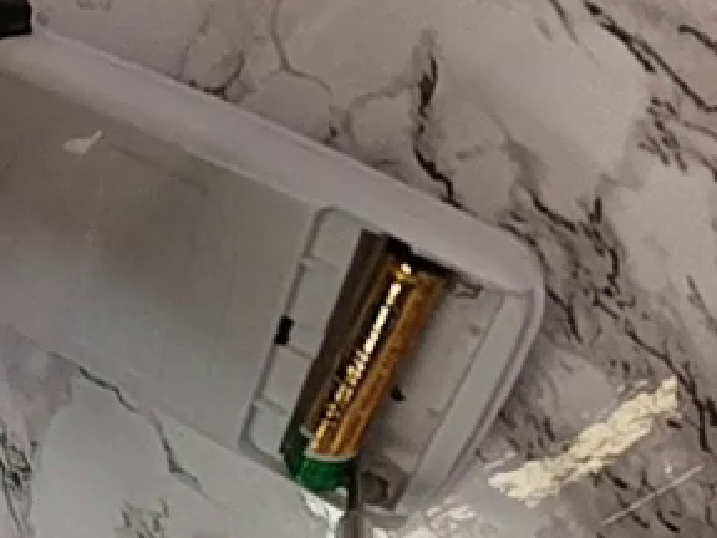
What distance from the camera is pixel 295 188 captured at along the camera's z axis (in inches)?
4.74

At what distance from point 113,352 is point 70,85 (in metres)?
0.05

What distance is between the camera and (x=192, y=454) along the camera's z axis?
0.555ft

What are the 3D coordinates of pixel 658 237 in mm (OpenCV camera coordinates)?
(49, -6, 135)

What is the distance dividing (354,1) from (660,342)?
0.09m

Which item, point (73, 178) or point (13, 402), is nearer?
point (73, 178)

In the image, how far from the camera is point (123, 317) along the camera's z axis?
138mm

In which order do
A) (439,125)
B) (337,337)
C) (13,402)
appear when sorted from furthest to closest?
1. (13,402)
2. (439,125)
3. (337,337)

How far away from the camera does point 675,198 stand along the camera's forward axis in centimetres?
13.4

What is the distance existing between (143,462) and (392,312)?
0.08m

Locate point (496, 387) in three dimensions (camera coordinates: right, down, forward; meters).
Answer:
(0.021, 0.018, 0.128)

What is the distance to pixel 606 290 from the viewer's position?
0.454 feet

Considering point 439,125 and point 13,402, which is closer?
point 439,125

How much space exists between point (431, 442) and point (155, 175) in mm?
59

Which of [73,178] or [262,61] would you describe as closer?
[73,178]

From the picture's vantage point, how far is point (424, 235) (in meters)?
0.12

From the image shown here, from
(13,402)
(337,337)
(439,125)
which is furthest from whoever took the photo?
(13,402)

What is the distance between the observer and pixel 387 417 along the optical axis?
134 mm

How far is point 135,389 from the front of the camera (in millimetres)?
143

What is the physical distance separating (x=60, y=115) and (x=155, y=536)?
9.2cm

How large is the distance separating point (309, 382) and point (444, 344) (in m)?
0.02

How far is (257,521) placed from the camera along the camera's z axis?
0.531 ft

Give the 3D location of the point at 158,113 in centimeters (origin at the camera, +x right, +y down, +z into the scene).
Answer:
(-2.9, -2.3, 12.4)
